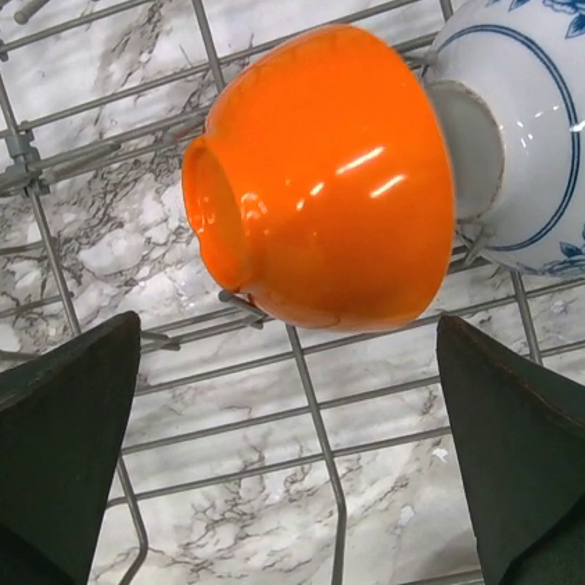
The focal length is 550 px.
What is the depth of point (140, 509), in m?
0.323
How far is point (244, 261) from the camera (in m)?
0.173
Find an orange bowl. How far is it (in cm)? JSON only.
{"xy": [318, 186], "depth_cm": 16.2}
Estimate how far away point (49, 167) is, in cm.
26.6
